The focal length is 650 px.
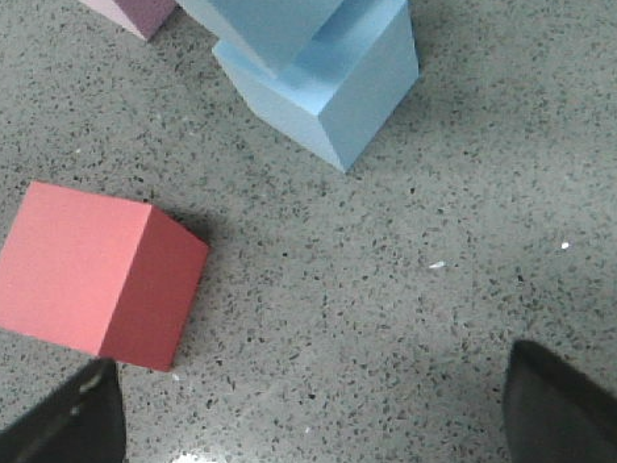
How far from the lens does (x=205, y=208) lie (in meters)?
0.321

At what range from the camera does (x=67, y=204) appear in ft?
0.882

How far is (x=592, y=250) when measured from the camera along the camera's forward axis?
27.1cm

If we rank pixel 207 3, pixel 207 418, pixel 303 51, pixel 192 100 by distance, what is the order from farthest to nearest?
pixel 192 100 → pixel 207 418 → pixel 303 51 → pixel 207 3

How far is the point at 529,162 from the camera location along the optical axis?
0.289m

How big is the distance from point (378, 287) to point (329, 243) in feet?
0.101

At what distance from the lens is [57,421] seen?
3.57 inches

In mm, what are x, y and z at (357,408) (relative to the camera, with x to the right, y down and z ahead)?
(20, 74, 275)

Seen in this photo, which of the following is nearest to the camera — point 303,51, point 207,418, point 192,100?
point 303,51

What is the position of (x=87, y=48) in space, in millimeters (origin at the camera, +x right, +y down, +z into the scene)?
(-127, -105, 372)

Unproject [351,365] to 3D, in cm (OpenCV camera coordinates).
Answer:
(1.9, 5.8, 28.0)

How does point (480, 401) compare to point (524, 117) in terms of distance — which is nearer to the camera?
point (480, 401)

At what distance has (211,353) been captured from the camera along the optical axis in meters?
0.297

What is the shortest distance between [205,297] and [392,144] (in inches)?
4.52

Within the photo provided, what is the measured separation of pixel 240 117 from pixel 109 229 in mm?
103

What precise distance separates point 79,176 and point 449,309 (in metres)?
0.204

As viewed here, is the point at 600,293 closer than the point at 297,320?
Yes

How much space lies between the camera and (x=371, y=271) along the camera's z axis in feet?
0.955

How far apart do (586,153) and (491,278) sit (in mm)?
70

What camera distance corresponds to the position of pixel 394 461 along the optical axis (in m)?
0.265

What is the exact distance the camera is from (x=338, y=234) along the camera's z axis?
0.985 feet

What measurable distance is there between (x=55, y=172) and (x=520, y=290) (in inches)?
9.62

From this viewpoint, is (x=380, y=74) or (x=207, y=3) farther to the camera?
(x=380, y=74)
